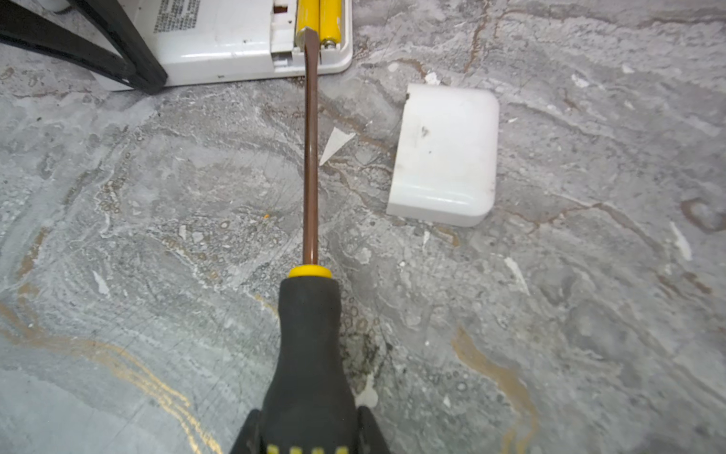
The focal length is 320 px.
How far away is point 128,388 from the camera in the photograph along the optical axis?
0.10 m

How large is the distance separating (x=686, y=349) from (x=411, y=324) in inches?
3.18

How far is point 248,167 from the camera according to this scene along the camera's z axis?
0.14 m

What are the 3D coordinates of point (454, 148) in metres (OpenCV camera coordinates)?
(0.032, -0.027, 0.127)

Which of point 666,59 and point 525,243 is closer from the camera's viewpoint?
point 525,243

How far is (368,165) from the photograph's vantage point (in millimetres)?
138

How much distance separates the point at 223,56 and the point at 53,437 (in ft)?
0.51

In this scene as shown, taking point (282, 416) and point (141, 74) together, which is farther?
point (141, 74)

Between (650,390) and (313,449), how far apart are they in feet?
0.34

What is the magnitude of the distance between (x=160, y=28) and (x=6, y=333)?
0.459ft

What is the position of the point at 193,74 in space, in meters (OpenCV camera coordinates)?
(-0.080, -0.067, 0.143)

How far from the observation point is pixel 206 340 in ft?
0.35

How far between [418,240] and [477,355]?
41 mm

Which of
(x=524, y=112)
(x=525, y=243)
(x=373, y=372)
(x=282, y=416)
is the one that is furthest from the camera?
(x=524, y=112)

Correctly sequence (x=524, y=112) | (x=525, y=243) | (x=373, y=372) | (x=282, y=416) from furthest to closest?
(x=524, y=112) > (x=525, y=243) > (x=373, y=372) > (x=282, y=416)

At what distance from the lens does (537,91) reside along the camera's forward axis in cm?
15.3

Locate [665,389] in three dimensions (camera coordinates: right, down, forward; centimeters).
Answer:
(8.8, 4.6, 11.2)

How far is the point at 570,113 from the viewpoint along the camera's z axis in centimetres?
14.9

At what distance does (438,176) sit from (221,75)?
0.355 feet

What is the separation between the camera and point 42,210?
0.12 meters

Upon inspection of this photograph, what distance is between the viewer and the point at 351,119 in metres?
0.15

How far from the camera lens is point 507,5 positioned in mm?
172

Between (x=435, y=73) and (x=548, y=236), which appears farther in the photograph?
(x=435, y=73)
